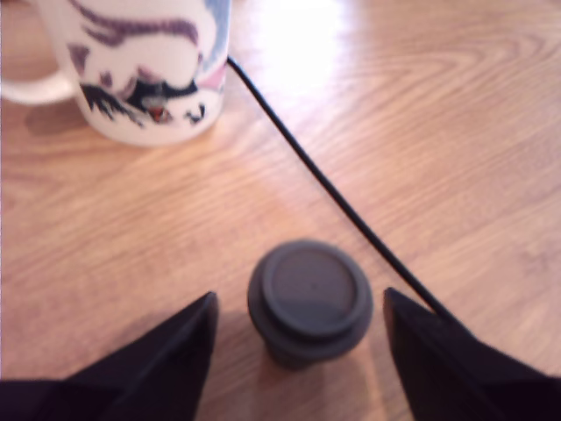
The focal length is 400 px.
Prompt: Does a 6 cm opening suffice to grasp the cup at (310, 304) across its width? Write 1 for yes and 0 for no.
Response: 1

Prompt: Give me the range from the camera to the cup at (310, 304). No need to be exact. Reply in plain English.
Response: From the lens, the cup at (310, 304) is about 11 cm away.

